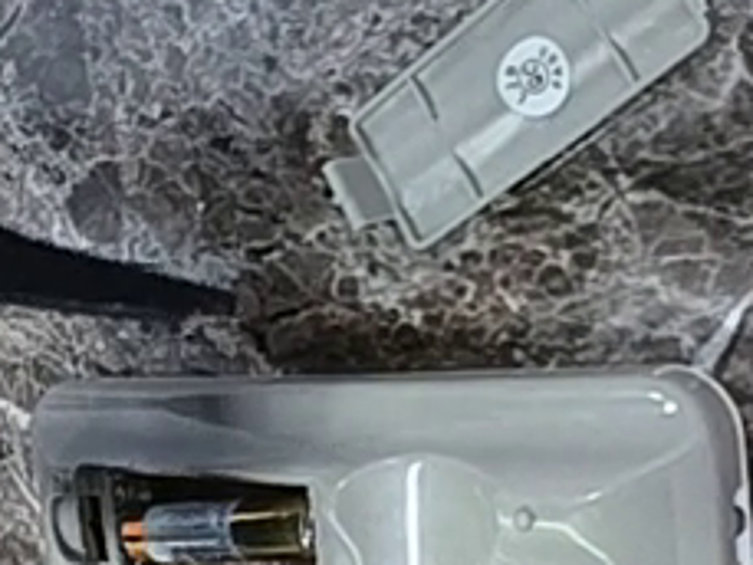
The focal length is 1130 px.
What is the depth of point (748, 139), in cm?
14.2
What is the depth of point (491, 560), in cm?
13.9
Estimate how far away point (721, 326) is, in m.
0.145
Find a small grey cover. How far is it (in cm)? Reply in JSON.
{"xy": [603, 11], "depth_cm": 15.0}
